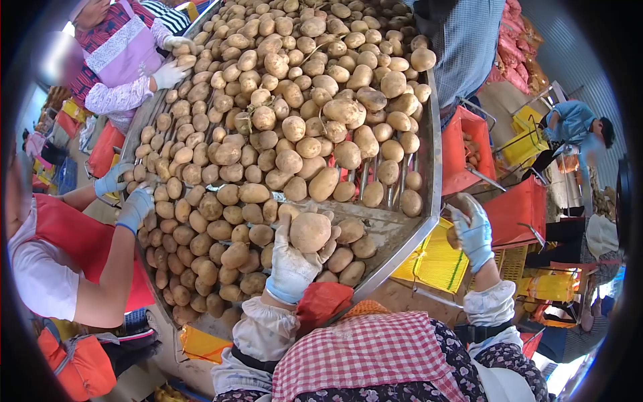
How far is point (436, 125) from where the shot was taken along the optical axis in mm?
446

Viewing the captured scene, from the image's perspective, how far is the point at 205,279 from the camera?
0.40m

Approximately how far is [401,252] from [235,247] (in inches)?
13.85

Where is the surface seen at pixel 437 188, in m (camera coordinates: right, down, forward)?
(0.281, -0.042, 0.427)

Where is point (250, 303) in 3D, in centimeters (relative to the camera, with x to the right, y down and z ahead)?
(-11.6, 16.5, 30.8)

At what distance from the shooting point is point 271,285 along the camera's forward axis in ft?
1.01

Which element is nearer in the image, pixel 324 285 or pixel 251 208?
pixel 324 285

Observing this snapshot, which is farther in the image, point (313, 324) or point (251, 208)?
point (251, 208)

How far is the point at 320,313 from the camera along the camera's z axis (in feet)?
1.17

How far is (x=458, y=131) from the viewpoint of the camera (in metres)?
0.63

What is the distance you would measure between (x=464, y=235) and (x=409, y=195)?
0.550ft

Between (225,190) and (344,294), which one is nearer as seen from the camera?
(344,294)

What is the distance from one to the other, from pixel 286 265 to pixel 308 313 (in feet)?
0.44

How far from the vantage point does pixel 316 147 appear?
421 millimetres

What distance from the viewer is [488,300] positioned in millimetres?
240

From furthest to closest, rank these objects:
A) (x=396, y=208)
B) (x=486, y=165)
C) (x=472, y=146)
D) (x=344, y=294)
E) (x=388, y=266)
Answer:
1. (x=472, y=146)
2. (x=486, y=165)
3. (x=396, y=208)
4. (x=388, y=266)
5. (x=344, y=294)

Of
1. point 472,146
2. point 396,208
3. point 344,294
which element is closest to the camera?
point 344,294

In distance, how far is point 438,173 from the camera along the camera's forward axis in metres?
0.43

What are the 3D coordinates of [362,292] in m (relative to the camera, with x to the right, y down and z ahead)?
(0.093, 0.180, 0.400)

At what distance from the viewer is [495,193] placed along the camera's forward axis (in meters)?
1.26

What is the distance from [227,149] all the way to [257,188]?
0.391ft

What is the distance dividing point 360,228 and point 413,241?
0.13 m

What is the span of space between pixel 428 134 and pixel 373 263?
0.37 meters
